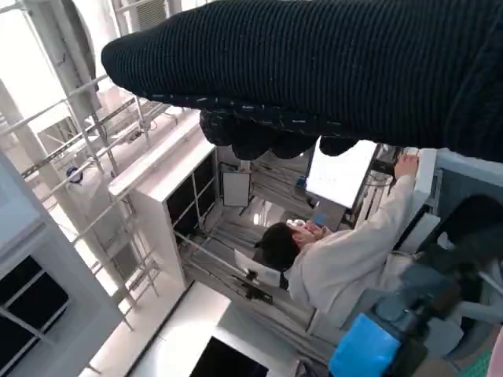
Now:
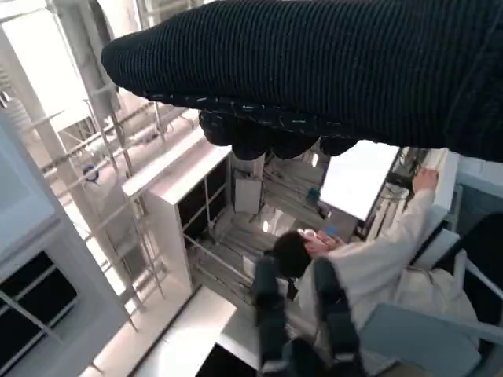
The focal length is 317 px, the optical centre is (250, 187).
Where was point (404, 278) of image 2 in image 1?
[389, 263]
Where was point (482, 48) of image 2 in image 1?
on the gripper
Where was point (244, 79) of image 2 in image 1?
on the gripper
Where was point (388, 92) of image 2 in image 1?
on the gripper
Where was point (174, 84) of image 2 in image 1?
on the gripper
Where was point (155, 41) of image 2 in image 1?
on the gripper
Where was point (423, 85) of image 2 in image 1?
on the gripper
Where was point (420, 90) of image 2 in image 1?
on the gripper
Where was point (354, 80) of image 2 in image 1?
on the gripper
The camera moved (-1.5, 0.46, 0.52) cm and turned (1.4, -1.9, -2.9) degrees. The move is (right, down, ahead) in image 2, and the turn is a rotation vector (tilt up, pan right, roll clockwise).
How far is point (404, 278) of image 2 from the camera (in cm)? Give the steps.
Same point in image 1: (389, 263)
Lens distortion: small
Without the rotation = (389, 263) rotated by (-1.4, 1.9, 2.9) degrees = (398, 280)
Shift in x = 398 - 404 = -6 px, too small to triangulate
Estimated depth ≈ 100.8 cm
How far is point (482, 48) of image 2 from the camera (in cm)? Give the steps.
Same point in image 1: it moves with the camera, so can't triangulate
Estimated depth ≈ 5.1 cm
